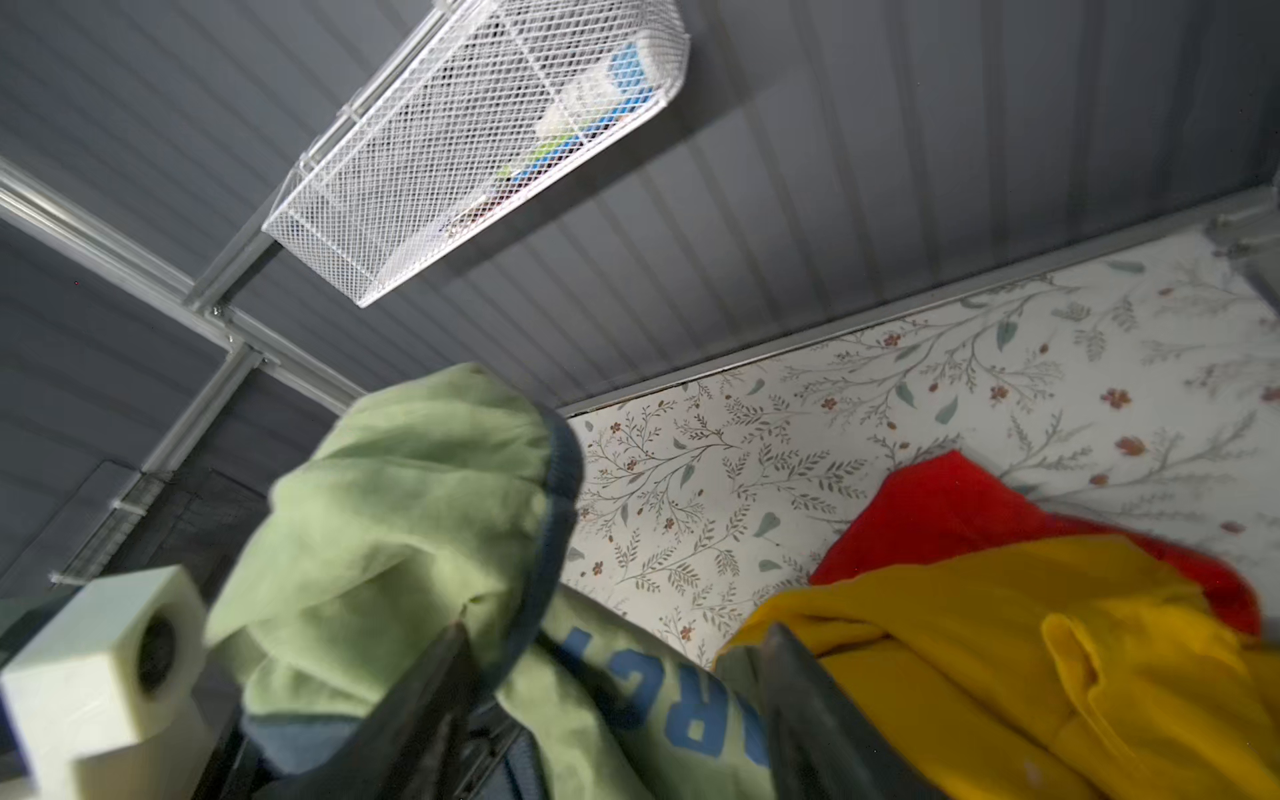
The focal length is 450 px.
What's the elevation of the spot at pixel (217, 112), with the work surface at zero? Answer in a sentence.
Its height is 0.541 m.

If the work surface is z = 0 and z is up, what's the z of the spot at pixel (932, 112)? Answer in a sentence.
It's 0.178 m up.

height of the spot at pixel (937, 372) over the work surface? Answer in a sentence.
It's 0.000 m up.

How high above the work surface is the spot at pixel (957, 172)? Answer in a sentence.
It's 0.112 m up.

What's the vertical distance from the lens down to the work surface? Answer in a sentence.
The camera is at 0.445 m.

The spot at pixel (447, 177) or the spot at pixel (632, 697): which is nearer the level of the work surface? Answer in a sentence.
It's the spot at pixel (632, 697).

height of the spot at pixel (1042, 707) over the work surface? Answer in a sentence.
Its height is 0.141 m.

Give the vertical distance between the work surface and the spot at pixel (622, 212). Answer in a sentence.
Its height is 0.235 m.

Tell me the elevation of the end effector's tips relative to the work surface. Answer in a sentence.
The drop is 0.360 m.

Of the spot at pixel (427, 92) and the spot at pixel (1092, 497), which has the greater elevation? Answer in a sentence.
The spot at pixel (427, 92) is higher.

